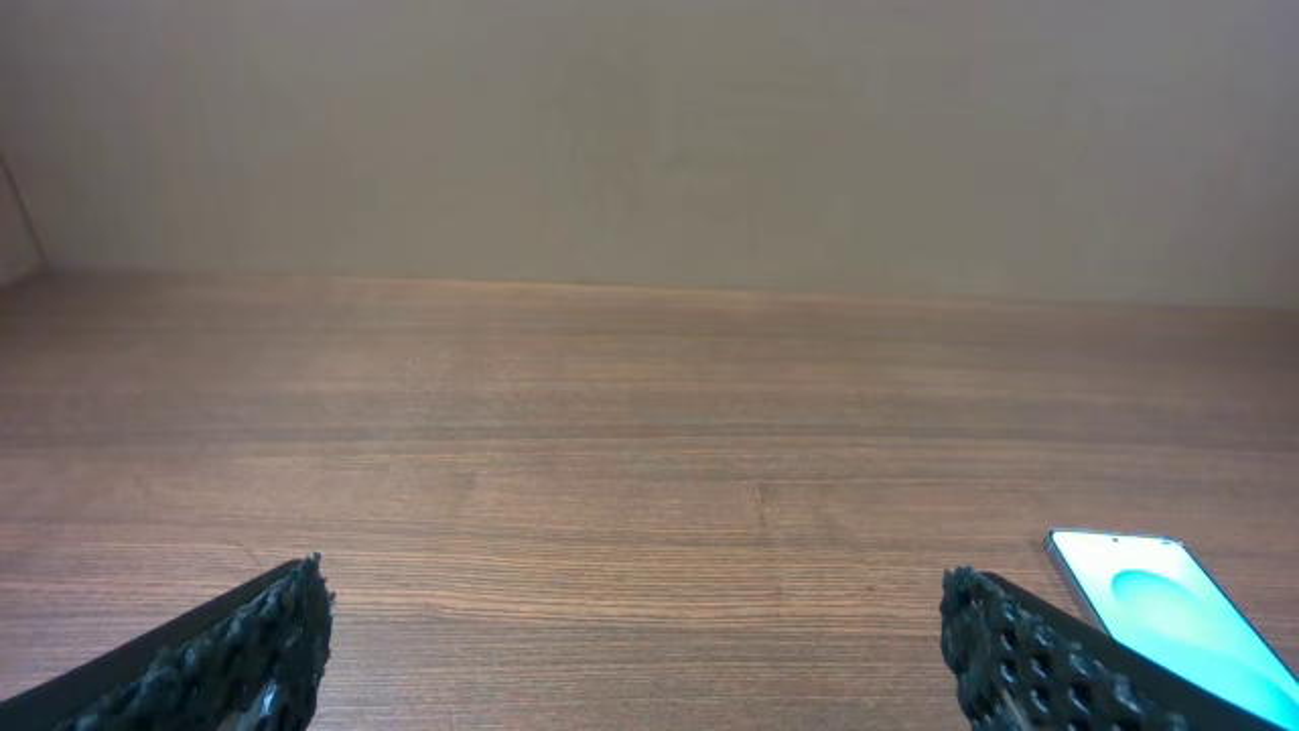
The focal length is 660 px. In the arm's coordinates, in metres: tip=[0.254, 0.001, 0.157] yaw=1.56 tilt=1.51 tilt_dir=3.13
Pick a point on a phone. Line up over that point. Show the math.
Phone: at (1143, 587)
Going straight down, the gripper lands: below the picture
Offset right in the picture ≈ 0.252 m
Offset up in the picture ≈ 0.164 m
Picture right, in the arm's axes = (cos(yaw), sin(yaw)) = (cos(1.56), sin(1.56)) = (0.011, 1.000)
Picture up, in the arm's axes = (-sin(yaw), cos(yaw)) = (-1.000, 0.011)
Move = offset right × picture right + offset up × picture up = 0.252 × (0.011, 1.000) + 0.164 × (-1.000, 0.011) = (-0.161, 0.254) m
Target = tip + move = (0.254, 0.001) + (-0.161, 0.254) = (0.093, 0.255) m
Length of the move = √((-0.161)² + 0.254²) = 0.301 m
Lined up already (within 0.02 m)? 0.301 ≥ 0.02, so no
